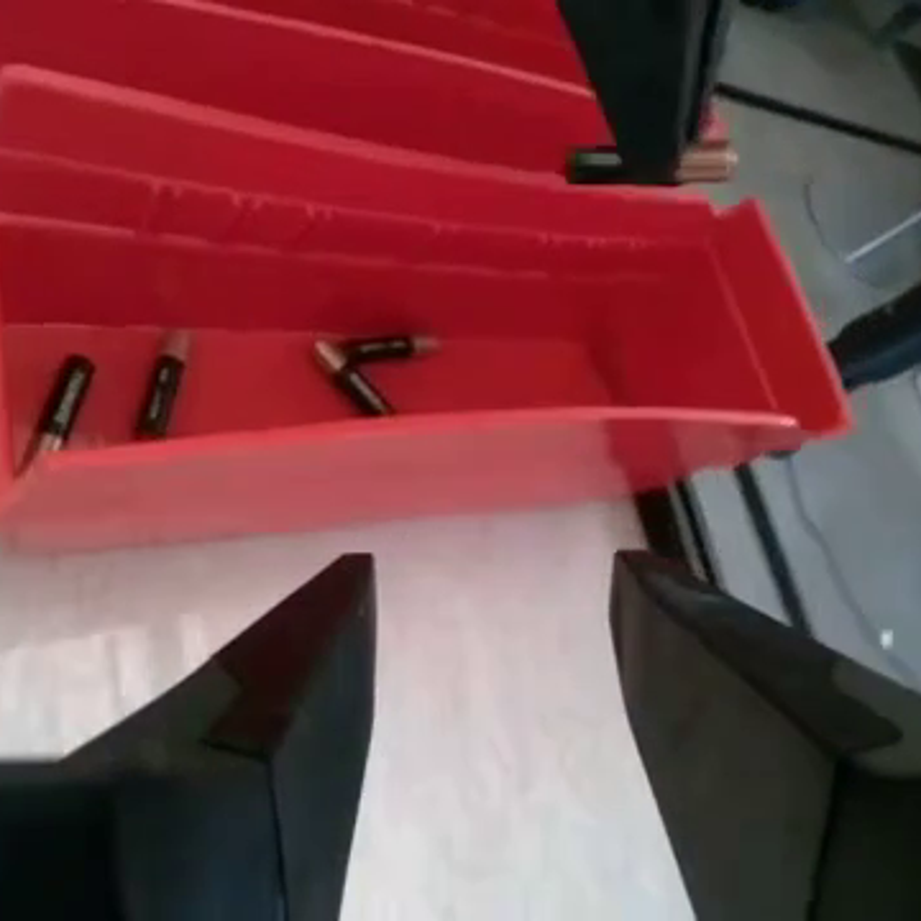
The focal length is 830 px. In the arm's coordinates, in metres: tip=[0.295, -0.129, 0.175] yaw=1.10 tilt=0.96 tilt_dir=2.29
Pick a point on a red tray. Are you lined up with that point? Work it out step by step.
Red tray: at (630, 369)
Going straight down, the gripper lands at: (165, 767)
Offset right in the picture ~ 0.178 m
Offset up in the picture ~ 0.179 m
Picture right, in the arm's axes = (cos(yaw), sin(yaw)) = (cos(1.10), sin(1.10)) = (0.454, 0.891)
Picture up, in the arm's axes = (-sin(yaw), cos(yaw)) = (-0.891, 0.454)
Move = offset right * picture right + offset up * picture up = 0.178 * (0.454, 0.891) + 0.179 * (-0.891, 0.454) = (-0.079, 0.240) m
Target = tip + move = (0.295, -0.129) + (-0.079, 0.240) = (0.216, 0.111) m
Length of the move = sqrt((-0.079)**2 + 0.240**2) = 0.253 m
Lined up (within 0.02 m)? 0.253 >= 0.02, so no
